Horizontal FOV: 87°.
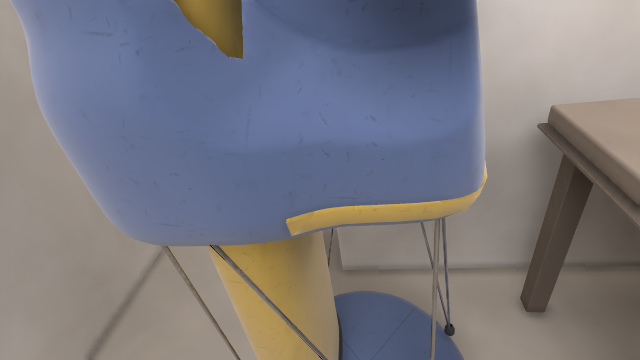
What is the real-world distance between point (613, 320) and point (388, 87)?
1313 mm

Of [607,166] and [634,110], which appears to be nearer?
[607,166]

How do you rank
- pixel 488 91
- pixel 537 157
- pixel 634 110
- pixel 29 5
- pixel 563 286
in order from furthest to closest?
1. pixel 563 286
2. pixel 537 157
3. pixel 488 91
4. pixel 634 110
5. pixel 29 5

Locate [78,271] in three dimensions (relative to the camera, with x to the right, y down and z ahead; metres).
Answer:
(-0.873, 0.331, 1.214)

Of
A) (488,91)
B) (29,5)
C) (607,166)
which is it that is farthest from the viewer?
(488,91)

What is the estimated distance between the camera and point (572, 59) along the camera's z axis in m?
0.88

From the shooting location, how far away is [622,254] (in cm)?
122.2

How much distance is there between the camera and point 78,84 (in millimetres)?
263

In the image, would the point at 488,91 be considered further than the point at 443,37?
Yes

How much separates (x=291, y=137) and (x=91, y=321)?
1.40 metres

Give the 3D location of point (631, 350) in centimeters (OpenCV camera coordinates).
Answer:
(93.8, 51.3, 101.1)

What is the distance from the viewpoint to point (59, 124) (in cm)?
28.1

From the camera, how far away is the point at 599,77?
35.14 inches

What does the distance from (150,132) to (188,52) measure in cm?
7.0

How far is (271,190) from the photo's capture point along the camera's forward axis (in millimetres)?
305

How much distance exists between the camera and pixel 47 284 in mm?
1098

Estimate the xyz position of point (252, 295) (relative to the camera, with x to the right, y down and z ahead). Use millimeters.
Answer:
(-98, 167, 487)

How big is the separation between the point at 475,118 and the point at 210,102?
21.6 cm

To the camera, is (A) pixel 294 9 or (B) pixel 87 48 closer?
(B) pixel 87 48

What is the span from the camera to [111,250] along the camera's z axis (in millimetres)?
1370

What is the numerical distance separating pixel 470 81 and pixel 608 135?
0.63 m

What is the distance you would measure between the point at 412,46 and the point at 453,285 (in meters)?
1.19

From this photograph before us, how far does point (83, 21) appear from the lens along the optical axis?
0.824 ft
